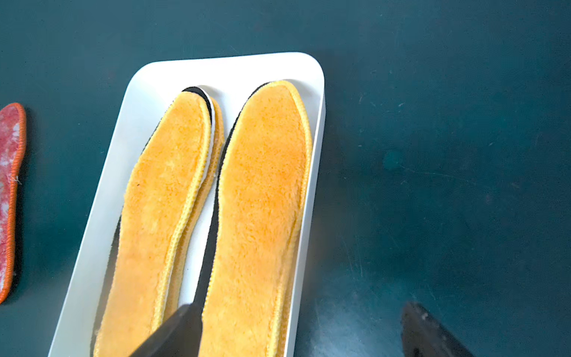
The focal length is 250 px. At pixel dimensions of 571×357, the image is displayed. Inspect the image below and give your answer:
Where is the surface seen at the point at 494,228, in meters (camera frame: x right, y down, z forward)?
(0.138, 0.031, 0.162)

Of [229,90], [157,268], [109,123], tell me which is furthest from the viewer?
[109,123]

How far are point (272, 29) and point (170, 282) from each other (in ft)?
0.79

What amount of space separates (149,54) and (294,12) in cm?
18.1

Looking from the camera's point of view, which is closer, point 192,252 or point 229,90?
point 192,252

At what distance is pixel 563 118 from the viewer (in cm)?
16.5

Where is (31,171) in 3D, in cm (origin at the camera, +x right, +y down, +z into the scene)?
(-31.5, -0.8, 31.8)

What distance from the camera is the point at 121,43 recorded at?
32.6cm

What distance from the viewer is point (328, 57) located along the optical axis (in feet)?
0.76

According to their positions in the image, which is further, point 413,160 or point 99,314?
point 99,314

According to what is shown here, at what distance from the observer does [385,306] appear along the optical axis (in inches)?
6.67

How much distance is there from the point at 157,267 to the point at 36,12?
48.2 cm

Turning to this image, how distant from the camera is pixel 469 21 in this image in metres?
0.20

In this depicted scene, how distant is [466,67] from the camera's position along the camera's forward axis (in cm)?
19.2

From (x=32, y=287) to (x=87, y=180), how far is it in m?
0.12

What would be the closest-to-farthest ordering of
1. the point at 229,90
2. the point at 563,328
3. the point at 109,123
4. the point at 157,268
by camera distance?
the point at 563,328
the point at 157,268
the point at 229,90
the point at 109,123

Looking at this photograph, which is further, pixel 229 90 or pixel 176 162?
pixel 229 90

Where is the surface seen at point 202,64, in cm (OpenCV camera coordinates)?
(-7.7, -9.9, 23.8)

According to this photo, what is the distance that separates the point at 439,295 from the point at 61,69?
1.637ft

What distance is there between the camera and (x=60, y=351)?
201mm

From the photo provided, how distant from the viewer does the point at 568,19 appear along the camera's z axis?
179 millimetres

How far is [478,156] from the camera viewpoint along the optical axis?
0.17m

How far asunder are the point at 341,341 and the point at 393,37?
231 millimetres
